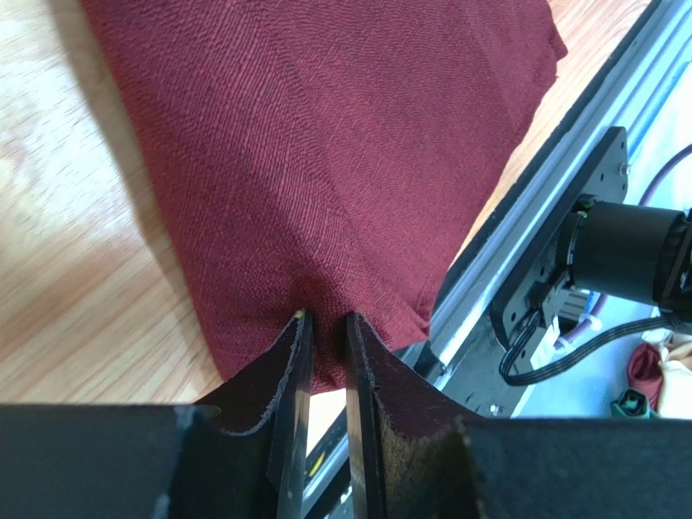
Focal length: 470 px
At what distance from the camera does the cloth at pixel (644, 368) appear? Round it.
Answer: 54 cm.
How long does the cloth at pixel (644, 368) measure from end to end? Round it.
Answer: 6 cm.
